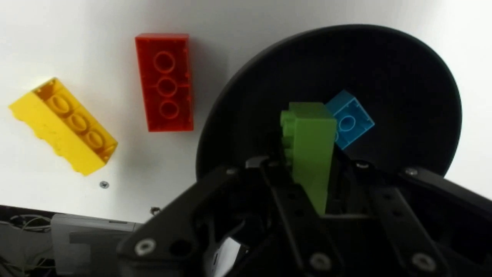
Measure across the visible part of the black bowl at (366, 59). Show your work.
True size: about 14.2 cm
Edges: (215, 102), (459, 99)
Size in the image = sqrt((459 - 215)^2 + (102 - 99)^2) = 244 px
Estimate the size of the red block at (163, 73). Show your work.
True size: about 6.6 cm
Edges: (161, 33), (168, 131)
Size in the image = sqrt((168 - 161)^2 + (131 - 33)^2) = 98 px
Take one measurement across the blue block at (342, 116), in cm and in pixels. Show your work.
True size: about 3.5 cm
Edges: (330, 100), (358, 137)
Size in the image = sqrt((358 - 330)^2 + (137 - 100)^2) = 46 px
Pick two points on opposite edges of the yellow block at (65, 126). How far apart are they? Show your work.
True size: about 3.4 cm
Edges: (48, 143), (85, 108)
Size in the image = sqrt((85 - 48)^2 + (143 - 108)^2) = 51 px
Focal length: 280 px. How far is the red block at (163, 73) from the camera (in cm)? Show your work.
Distance = focal length * true size / size in the image = 280 * 6.6 / 98 = 18.9 cm
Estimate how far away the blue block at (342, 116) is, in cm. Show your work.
Distance = focal length * true size / size in the image = 280 * 3.5 / 46 = 21.3 cm
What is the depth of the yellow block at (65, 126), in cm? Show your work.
Distance = focal length * true size / size in the image = 280 * 3.4 / 51 = 18.7 cm
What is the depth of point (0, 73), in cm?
19.2
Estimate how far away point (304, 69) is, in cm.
20.8
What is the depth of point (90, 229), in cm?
93.1
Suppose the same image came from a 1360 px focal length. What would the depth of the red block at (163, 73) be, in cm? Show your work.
Distance = focal length * true size / size in the image = 1360 * 6.6 / 98 = 91.6 cm
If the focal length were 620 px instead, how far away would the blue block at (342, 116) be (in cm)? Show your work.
Distance = focal length * true size / size in the image = 620 * 3.5 / 46 = 47.2 cm
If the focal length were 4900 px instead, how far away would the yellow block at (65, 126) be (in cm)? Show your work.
Distance = focal length * true size / size in the image = 4900 * 3.4 / 51 = 326.7 cm
